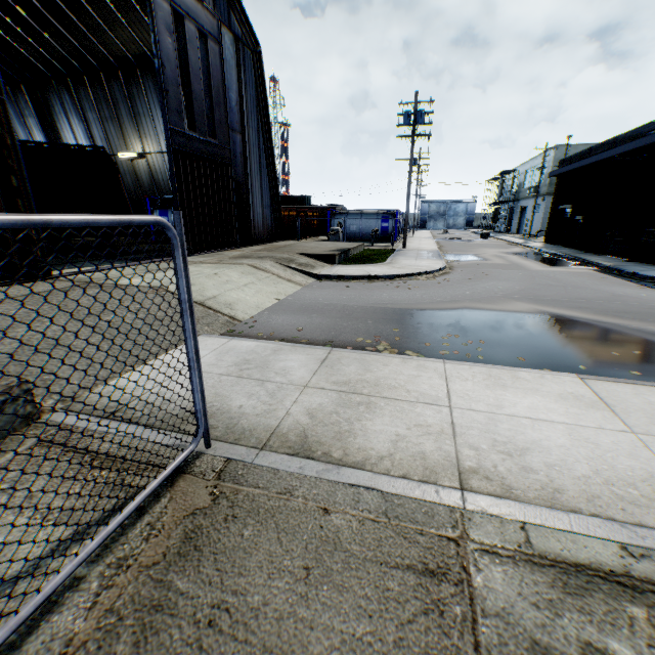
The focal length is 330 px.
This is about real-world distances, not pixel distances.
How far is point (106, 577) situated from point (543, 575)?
279 cm

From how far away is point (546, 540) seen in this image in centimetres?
233

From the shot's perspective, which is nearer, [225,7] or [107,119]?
[225,7]

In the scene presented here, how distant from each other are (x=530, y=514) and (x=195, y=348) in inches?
120

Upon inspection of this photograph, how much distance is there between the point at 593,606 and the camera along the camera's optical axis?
6.36 feet

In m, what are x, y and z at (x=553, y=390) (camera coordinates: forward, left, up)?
(4.37, -3.01, -0.84)

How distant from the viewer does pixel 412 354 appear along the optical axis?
19.6 ft

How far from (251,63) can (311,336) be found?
64.4 feet

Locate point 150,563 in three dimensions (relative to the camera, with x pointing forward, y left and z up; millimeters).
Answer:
(2166, 1168, -1560)

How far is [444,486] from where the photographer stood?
2.79m

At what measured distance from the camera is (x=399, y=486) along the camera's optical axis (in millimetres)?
2793

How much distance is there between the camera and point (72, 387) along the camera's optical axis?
4.27 meters

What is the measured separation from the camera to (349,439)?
3383 mm

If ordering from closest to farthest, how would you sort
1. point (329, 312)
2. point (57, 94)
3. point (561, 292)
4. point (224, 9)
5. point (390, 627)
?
point (390, 627), point (329, 312), point (561, 292), point (224, 9), point (57, 94)

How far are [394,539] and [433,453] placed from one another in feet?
3.45

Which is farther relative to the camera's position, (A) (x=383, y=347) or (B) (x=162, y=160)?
(B) (x=162, y=160)

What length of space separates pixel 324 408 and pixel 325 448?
2.35 ft

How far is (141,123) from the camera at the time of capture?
2278cm

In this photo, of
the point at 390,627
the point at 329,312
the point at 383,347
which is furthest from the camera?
the point at 329,312

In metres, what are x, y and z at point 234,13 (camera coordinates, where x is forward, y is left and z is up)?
(16.56, 4.68, 15.86)

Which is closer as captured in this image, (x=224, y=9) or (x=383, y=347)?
(x=383, y=347)

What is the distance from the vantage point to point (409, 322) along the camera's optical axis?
783 cm

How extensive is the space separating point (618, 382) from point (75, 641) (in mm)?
6214
